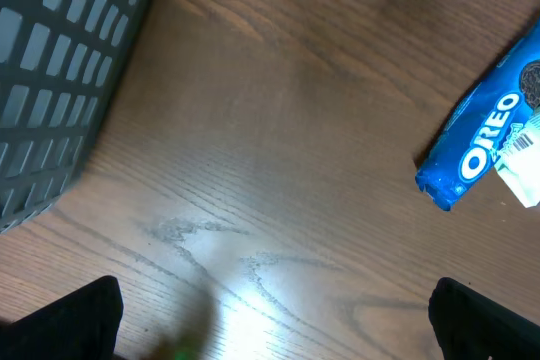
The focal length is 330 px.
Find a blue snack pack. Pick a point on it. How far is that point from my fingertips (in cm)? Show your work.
Where the fingertips would meet: at (270, 295), depth ≈ 9.5 cm
Blue snack pack: at (492, 114), depth ≈ 29.4 cm
Forward = object depth − fingertip depth = 29.4 − 9.5 = 19.9 cm
Right of the fingertips ≈ 20.1 cm
Down from the fingertips ≈ -9.4 cm
Total distance = √(forward² + right² + down²) = √(19.9² + 20.1² + (-9.4)²) = 29.8 cm
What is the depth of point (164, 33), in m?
0.318
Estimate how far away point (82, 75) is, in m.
0.240
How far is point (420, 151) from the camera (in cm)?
32.8
